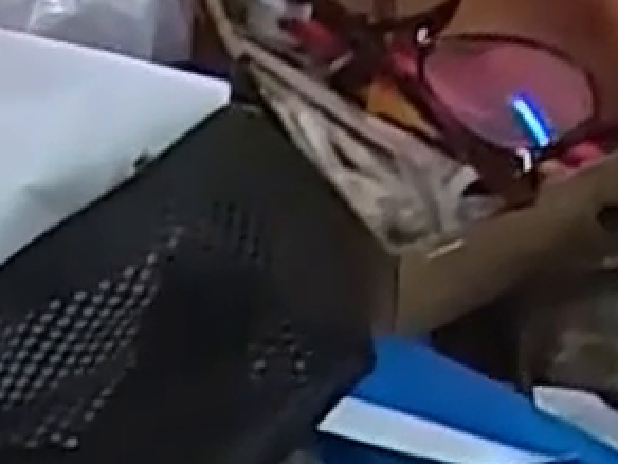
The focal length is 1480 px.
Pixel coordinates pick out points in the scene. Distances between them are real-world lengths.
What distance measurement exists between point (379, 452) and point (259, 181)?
7.6 cm

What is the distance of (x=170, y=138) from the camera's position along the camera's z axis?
1.134 ft

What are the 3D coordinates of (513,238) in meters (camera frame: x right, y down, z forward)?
(0.054, 0.002, 0.402)

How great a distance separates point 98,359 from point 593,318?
0.161 meters

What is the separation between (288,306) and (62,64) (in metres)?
0.085

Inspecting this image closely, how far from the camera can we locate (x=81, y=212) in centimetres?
32.6

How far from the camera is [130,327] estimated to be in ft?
1.119

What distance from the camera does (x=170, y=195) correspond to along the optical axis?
1.123 feet

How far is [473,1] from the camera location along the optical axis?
0.519 meters

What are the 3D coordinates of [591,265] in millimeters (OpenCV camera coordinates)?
(81, 10, 440)

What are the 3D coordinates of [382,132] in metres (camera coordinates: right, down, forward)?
(0.022, -0.031, 0.469)

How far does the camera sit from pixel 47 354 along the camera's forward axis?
33.4cm

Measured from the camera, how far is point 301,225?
1.245 ft

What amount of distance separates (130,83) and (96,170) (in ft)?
0.082

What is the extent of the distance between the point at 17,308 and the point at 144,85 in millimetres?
64

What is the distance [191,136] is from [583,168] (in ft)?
0.349

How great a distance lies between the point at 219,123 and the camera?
35.9 centimetres

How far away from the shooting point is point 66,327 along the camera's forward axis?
33.0 cm
